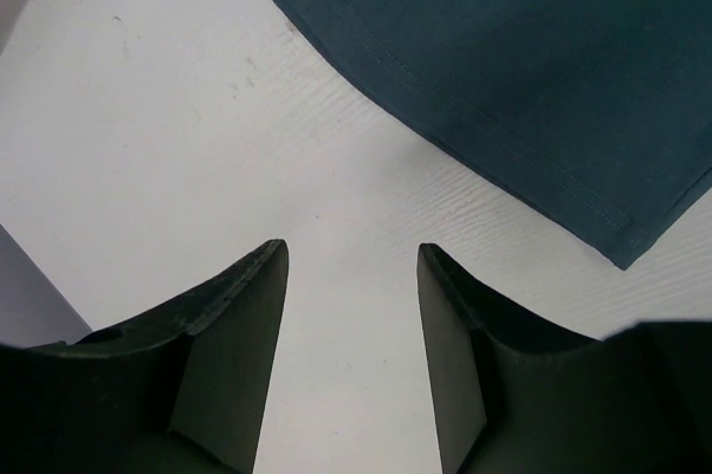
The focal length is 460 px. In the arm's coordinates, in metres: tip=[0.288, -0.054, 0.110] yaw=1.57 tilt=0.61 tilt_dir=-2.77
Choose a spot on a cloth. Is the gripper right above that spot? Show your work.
Cloth: at (564, 45)
Going straight down, the gripper lands at: (405, 172)
Offset right in the picture ≈ 0.068 m
Offset up in the picture ≈ 0.063 m
Picture right, in the arm's axes = (cos(yaw), sin(yaw)) = (cos(1.57), sin(1.57)) = (0.001, 1.000)
Picture up, in the arm's axes = (-sin(yaw), cos(yaw)) = (-1.000, 0.001)
Move = offset right × picture right + offset up × picture up = 0.068 × (0.001, 1.000) + 0.063 × (-1.000, 0.001) = (-0.063, 0.068) m
Target = tip + move = (0.288, -0.054) + (-0.063, 0.068) = (0.225, 0.014) m
Length of the move = √((-0.063)² + 0.068²) = 0.093 m
Lined up (within 0.02 m)? 0.093 ≥ 0.02, so no
